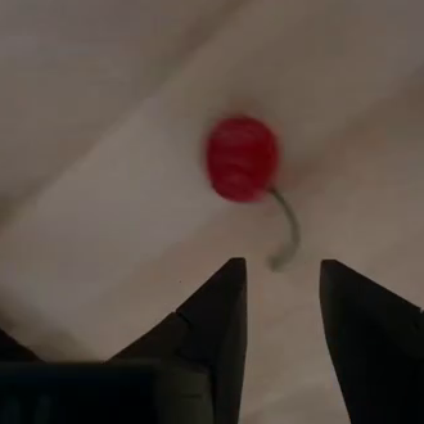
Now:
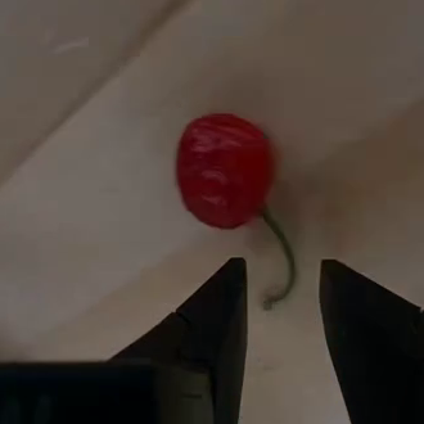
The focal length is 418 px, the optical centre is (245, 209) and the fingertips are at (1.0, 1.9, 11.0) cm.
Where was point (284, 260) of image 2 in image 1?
[288, 226]
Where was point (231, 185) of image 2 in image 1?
[247, 170]
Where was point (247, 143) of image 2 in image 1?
[258, 138]
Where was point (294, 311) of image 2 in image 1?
[297, 275]
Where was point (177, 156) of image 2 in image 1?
[206, 148]
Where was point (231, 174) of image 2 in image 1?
[247, 161]
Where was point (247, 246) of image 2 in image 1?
[258, 215]
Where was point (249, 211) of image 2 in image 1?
[260, 188]
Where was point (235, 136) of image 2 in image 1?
[250, 133]
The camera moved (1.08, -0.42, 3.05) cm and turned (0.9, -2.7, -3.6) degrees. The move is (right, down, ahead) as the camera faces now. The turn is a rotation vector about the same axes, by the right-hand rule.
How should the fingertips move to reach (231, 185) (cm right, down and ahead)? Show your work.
Same point in image 1: (247, 170)
Lens distortion: small
Without the rotation = (247, 170) rotated by (-0.9, 2.7, 3.6) degrees = (269, 177)
Parallax in x = 269 − 231 = 38 px
Pixels from centre = 269 − 245 = 24 px
Depth = (focal length × move right − pixels from centre × move ahead) / parallax = (418 × 1.08 − 24 × 3.05) / 38 = (451.44 − 73.2) / 38 = 378.24 / 38 = 10.0 cm
Right of the camera = (x − centre x) × depth / focal length = (231 − 245) × 10.0 / 418 = -0.3 cm
Down from the camera = (y − centre y) × depth / focal length = (185 − 209) × 10.0 / 418 = -0.6 cm
From the fingertips = (right, down, depth) − fingertips = (-0.3, -0.6, 10.0) − (1.0, 1.9, 11.0) = (-1.3, -2.5, -1.0) cm
Between the fingers? no
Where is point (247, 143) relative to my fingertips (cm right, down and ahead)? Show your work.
Same point in image 1: (258, 138)
Lens distortion: small
Without the rotation = (258, 138) rotated by (-0.9, 2.7, 3.6) degrees = (282, 146)
Parallax in x = 282 − 247 = 35 px
Pixels from centre = 282 − 245 = 37 px
Depth = (focal length × move right − pixels from centre × move ahead) / parallax = (418 × 1.08 − 37 × 3.05) / 35 = (451.44 − 112.85) / 35 = 338.59 / 35 = 9.7 cm
Right of the camera = (x − centre x) × depth / focal length = (247 − 245) × 9.7 / 418 = 0.0 cm
Down from the camera = (y − centre y) × depth / focal length = (143 − 209) × 9.7 / 418 = -1.5 cm
From the fingertips = (right, down, depth) − fingertips = (0.0, -1.5, 9.7) − (1.0, 1.9, 11.0) = (-1.0, -3.4, -1.3) cm
Between the fingers? no
